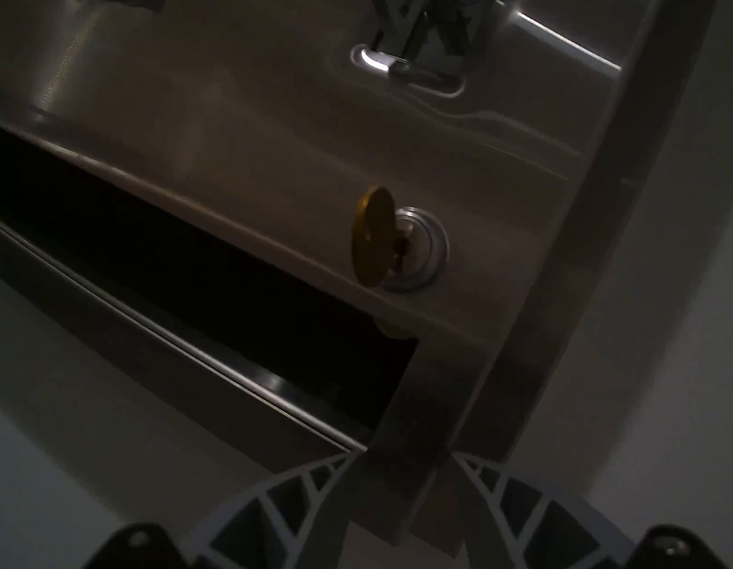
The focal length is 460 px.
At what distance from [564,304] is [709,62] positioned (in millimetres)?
111

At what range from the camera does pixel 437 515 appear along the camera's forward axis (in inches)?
6.08

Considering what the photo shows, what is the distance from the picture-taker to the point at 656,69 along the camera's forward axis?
144mm

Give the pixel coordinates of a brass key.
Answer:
(372, 237)

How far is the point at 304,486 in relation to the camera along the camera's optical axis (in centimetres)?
9.5

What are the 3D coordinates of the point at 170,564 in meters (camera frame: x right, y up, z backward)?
(-0.032, -0.044, -0.066)

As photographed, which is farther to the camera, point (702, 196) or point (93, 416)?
point (93, 416)

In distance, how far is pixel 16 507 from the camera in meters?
0.229

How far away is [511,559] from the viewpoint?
0.230ft

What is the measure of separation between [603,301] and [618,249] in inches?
0.77

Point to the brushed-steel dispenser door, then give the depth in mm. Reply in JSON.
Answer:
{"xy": [237, 69], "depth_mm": 154}

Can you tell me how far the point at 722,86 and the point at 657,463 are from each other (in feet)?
0.468

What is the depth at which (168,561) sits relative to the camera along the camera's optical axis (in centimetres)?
6.7

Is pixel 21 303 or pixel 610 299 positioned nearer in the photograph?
pixel 610 299

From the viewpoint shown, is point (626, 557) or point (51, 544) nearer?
point (626, 557)

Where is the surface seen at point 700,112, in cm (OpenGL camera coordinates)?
(12.2, 6.6, -15.0)

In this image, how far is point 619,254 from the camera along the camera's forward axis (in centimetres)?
15.3

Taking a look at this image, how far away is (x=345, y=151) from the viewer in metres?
0.139

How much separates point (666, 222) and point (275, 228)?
0.135 metres
